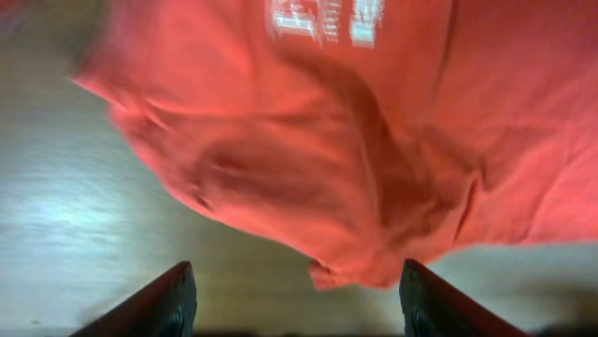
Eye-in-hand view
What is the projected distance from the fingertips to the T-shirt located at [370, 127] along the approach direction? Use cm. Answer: About 13.5 centimetres along the axis.
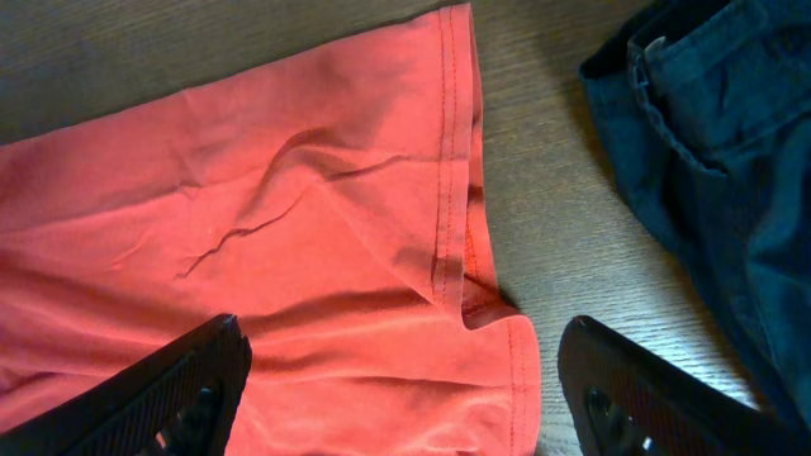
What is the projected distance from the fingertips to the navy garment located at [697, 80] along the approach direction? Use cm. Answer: About 5.1 centimetres along the axis.
